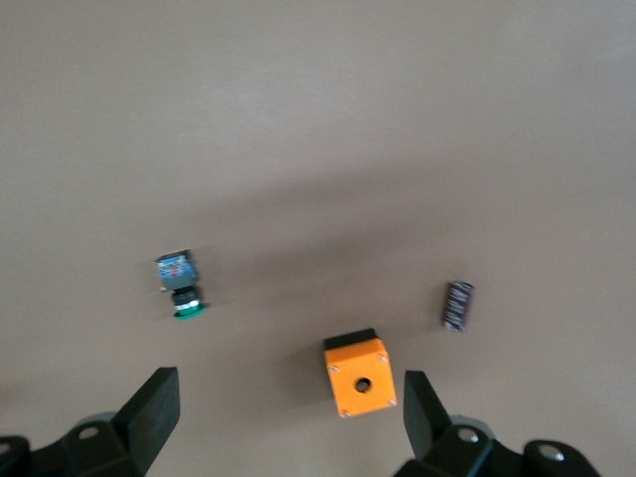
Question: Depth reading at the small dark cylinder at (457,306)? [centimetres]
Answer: Around 49.7 centimetres

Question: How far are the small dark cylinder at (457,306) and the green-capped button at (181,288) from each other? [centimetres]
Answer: Around 34.7 centimetres

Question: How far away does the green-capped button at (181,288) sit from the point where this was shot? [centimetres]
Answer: Around 45.9 centimetres

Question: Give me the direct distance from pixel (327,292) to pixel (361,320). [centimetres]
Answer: Around 6.2 centimetres

